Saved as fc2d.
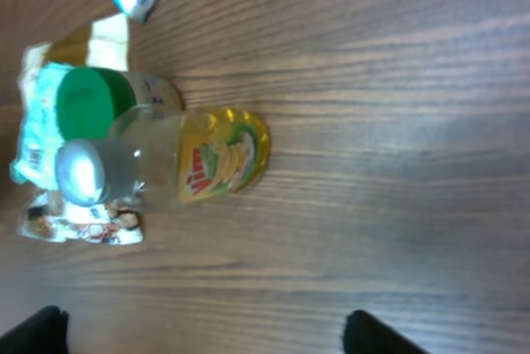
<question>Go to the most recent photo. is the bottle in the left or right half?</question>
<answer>left</answer>
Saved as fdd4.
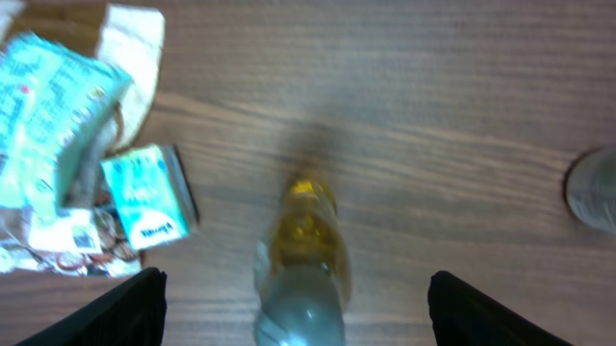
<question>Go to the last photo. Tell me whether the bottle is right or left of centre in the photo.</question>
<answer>right</answer>
